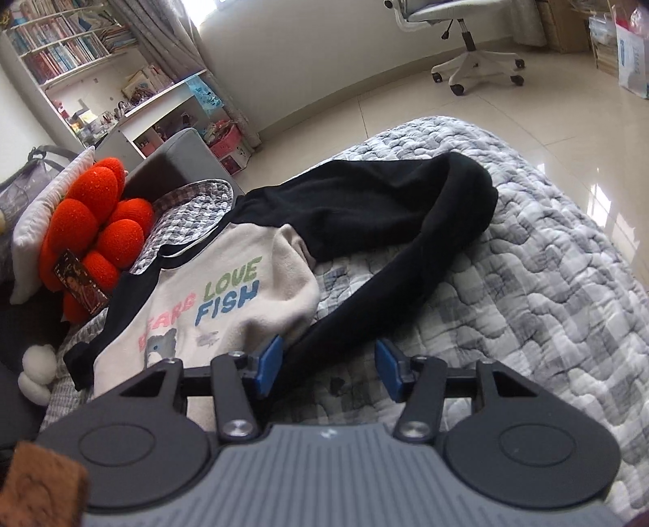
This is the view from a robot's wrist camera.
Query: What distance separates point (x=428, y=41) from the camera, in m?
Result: 1.52 m
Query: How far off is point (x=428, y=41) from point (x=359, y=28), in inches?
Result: 19 in
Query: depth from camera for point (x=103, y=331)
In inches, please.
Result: 13 in
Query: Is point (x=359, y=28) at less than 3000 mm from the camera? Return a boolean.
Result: True
